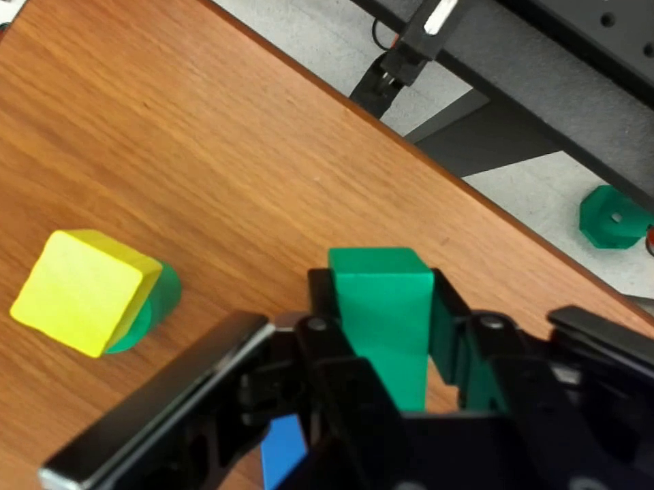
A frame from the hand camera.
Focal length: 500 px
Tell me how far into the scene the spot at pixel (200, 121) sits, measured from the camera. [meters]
Estimated at 0.245 meters.

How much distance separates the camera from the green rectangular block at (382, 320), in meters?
0.159 meters.

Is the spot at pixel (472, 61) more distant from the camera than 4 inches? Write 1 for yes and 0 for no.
1

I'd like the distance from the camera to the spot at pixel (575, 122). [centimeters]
The camera is 27.0 centimeters from the spot at pixel (575, 122).

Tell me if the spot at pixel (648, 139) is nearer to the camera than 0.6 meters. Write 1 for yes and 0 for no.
1

